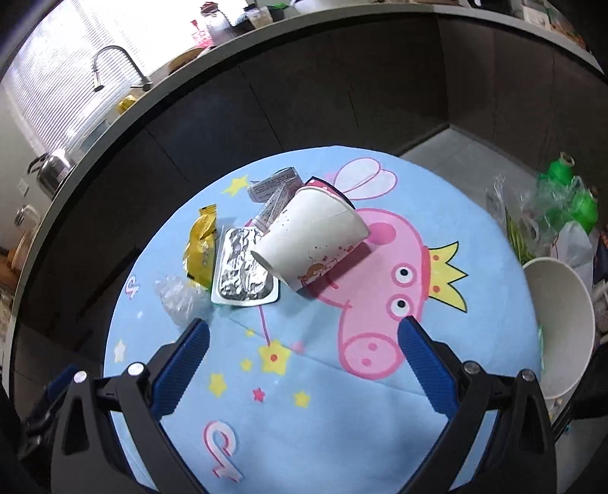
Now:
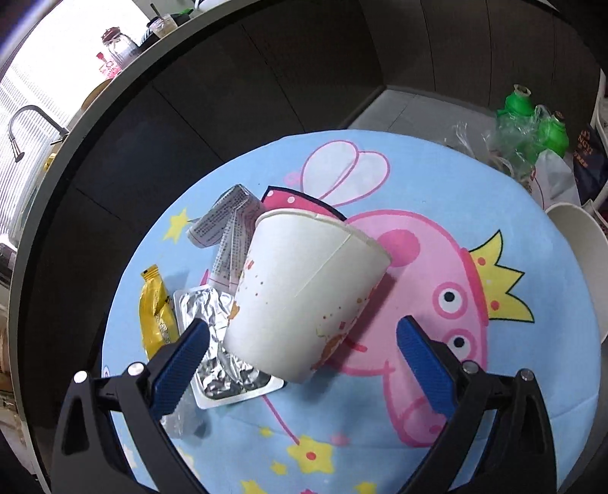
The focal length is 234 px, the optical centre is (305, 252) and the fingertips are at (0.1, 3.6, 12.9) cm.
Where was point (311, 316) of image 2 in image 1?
[308, 244]
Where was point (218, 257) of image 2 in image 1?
[265, 206]
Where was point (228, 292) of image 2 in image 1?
[263, 230]
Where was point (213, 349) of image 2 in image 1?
[239, 264]
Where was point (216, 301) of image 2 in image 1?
[252, 237]
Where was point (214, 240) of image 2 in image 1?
[264, 198]
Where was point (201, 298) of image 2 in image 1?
[242, 233]
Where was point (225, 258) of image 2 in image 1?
[269, 209]
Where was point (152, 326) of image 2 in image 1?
[197, 246]
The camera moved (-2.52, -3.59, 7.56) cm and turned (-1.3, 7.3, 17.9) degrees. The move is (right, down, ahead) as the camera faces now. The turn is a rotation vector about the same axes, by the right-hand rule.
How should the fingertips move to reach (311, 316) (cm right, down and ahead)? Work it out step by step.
Match in image 1: (308, 244)
Lens distortion: small
With the camera's turn undone = (308, 244) rotated by (1.3, -7.3, -17.9) degrees = (275, 243)
Disparity in y = 243 - 316 = -73 px
Pixels from centre = 243 - 252 = -9 px
Depth = (focal length · move down - pixels from centre · move ahead) / disparity = (234 · (-3.59) - (-9) · 7.56) / (-73) = (-840.06 - (-68.04)) / (-73) = -772.02 / (-73) = 10.6 cm
Right of the camera = (x - centre x) · depth / focal length = (311 - 305) · 10.6 / 234 = 0.3 cm
Down from the camera = (y - centre y) · depth / focal length = (316 - 252) · 10.6 / 234 = 2.9 cm
Offset = (right, down, depth) - fingertips = (0.3, 2.9, 10.6) - (0.1, 3.6, 12.9) = (0.2, -0.7, -2.3) cm
Between the fingers? maybe
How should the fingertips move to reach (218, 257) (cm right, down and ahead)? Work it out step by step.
Match in image 1: (265, 206)
Lens distortion: small
With the camera's turn undone = (265, 206) rotated by (1.3, -7.3, -17.9) degrees = (220, 219)
Disparity in y = 219 - 257 = -38 px
Pixels from centre = 219 - 252 = -33 px
Depth = (focal length · move down - pixels from centre · move ahead) / disparity = (234 · (-3.59) - (-33) · 7.56) / (-38) = (-840.06 - (-249.48)) / (-38) = -590.58 / (-38) = 15.5 cm
Right of the camera ≈ -6.1 cm
Down from the camera ≈ 0.3 cm
Offset = (right, down, depth) - fingertips = (-6.1, 0.3, 15.5) - (0.1, 3.6, 12.9) = (-6.2, -3.3, 2.6) cm
Between the fingers? no
